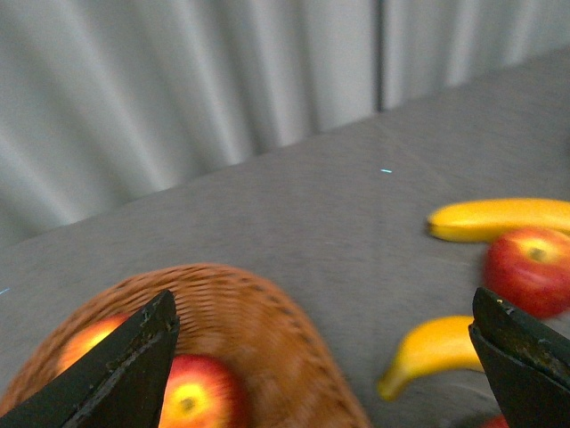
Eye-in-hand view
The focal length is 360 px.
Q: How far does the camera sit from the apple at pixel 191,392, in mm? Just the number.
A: 226
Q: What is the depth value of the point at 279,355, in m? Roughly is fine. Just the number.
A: 0.27
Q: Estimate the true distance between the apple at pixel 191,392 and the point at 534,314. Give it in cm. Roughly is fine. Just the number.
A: 25
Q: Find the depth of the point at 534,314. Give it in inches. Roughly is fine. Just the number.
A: 10
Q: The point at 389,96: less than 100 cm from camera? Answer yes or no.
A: yes
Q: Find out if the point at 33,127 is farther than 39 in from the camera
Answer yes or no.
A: no
